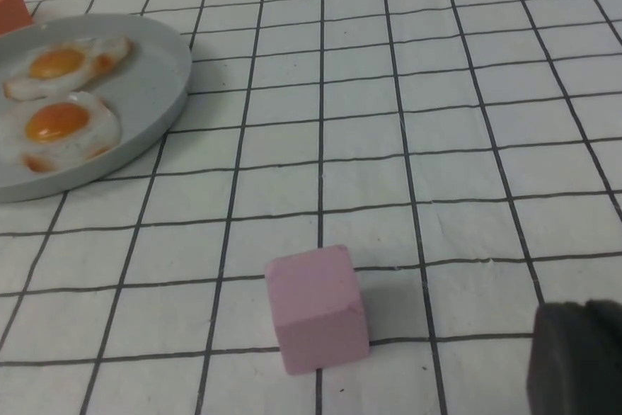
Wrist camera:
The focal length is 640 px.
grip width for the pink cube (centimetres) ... 3.4
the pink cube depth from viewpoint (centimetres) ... 23.9
